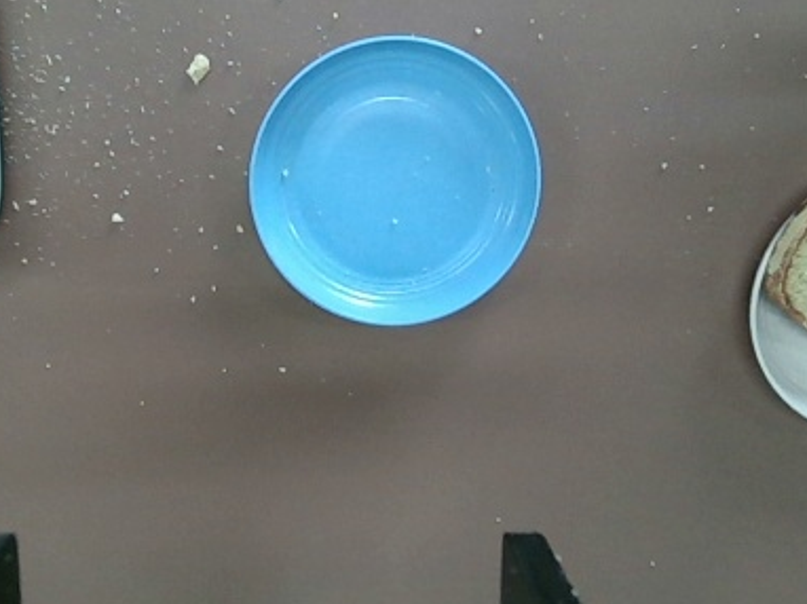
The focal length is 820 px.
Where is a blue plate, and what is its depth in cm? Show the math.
Pixel: (396, 178)
Endpoints: (250, 180), (539, 180)
Size in pixels = 539 − 250 = 289 px
Actual size ≈ 19.7 cm
Distance = focal length × actual size / size in pixels = 820 × 19.7 / 289 = 55.9 cm
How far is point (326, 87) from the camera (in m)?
0.555
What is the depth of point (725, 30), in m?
0.556
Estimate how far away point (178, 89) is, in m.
0.572
